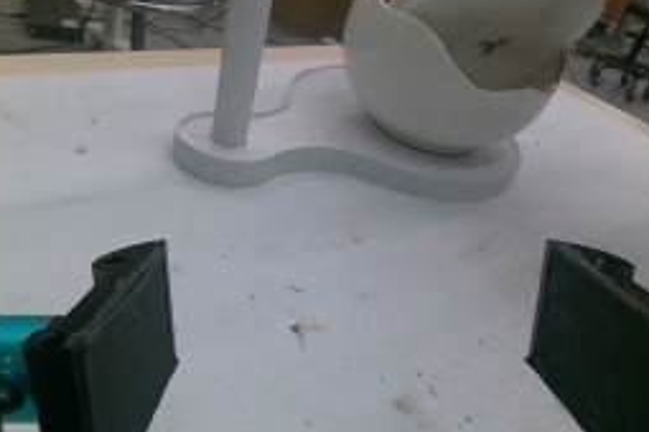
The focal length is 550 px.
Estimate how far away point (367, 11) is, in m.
0.314
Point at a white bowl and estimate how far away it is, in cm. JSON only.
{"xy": [449, 115], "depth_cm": 31.3}
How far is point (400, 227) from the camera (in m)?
0.304
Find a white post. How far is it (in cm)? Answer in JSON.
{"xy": [240, 34], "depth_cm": 26.8}
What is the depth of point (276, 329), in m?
0.224
